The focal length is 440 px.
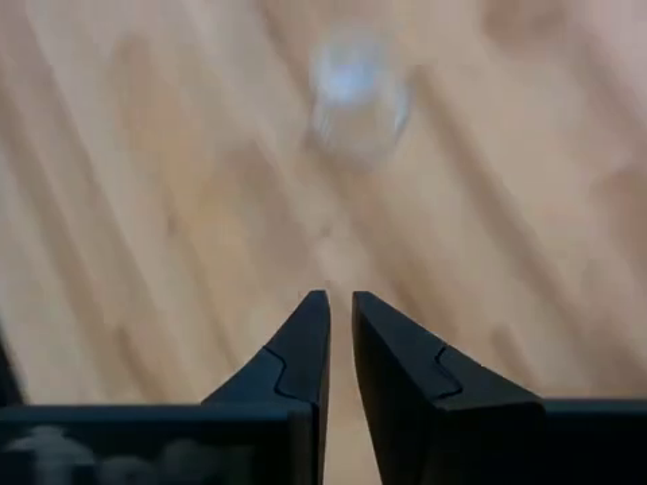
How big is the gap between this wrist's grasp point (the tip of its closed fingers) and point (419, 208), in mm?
213

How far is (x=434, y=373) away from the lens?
0.066 m

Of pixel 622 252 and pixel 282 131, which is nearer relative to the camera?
pixel 622 252

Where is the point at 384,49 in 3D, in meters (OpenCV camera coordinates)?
(0.045, -0.142, 0.321)

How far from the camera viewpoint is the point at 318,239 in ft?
1.050

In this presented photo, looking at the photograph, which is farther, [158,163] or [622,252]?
[158,163]

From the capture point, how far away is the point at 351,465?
1.001 ft

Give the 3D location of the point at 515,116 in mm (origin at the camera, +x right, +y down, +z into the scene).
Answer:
(130, -86, 302)

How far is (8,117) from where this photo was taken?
377mm

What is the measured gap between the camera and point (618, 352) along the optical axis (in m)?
0.282

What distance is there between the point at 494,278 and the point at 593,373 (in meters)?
0.084

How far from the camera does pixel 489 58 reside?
0.308m

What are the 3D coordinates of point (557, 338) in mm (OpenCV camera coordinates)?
(151, 62, 288)

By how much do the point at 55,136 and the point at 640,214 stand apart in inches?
17.61

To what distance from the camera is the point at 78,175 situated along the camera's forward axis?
0.360m

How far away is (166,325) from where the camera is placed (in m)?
0.337

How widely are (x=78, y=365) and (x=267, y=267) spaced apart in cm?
17.9

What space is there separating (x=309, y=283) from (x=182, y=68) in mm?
203

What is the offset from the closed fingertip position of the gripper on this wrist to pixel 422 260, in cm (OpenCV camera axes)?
(6.2, -0.5, 19.7)

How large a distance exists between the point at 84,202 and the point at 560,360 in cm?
37.6

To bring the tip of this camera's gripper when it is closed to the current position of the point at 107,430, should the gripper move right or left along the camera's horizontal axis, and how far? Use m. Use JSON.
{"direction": "left", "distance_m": 0.022}

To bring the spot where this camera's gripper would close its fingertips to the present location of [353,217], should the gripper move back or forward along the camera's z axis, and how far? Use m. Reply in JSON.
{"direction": "forward", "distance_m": 0.207}

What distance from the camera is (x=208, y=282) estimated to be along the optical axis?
333 millimetres

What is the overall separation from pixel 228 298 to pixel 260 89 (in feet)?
0.532
